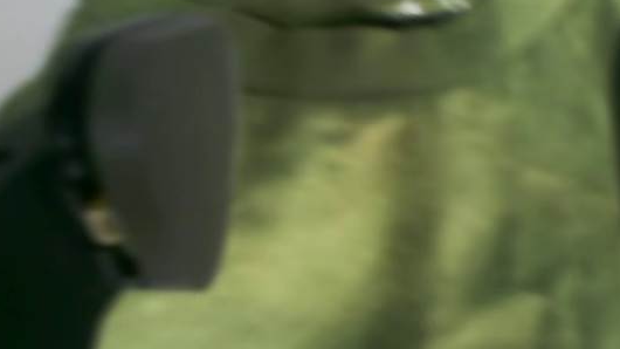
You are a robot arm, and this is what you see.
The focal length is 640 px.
[request] What's the depth to the surface at (589, 347)?
[a] 32.0 cm [b] 10.2 cm [c] 56.6 cm [d] 18.0 cm
[reply] [d] 18.0 cm
[request] What's the depth to the surface at (381, 62)?
[a] 17.6 cm [b] 26.2 cm [c] 39.0 cm
[reply] [a] 17.6 cm
[request] What's the depth to the surface at (403, 77)?
[a] 69.0 cm [b] 136.6 cm [c] 34.8 cm [d] 17.6 cm
[reply] [d] 17.6 cm
[request] What's the depth to the surface at (294, 121)?
[a] 58.6 cm [b] 39.2 cm [c] 26.2 cm [d] 17.5 cm
[reply] [d] 17.5 cm
[request] What's the depth to the surface at (605, 243)?
[a] 8.9 cm [b] 12.6 cm [c] 18.0 cm
[reply] [c] 18.0 cm
[request] What's the depth to the surface at (445, 113)?
[a] 36.4 cm [b] 17.9 cm
[reply] [b] 17.9 cm
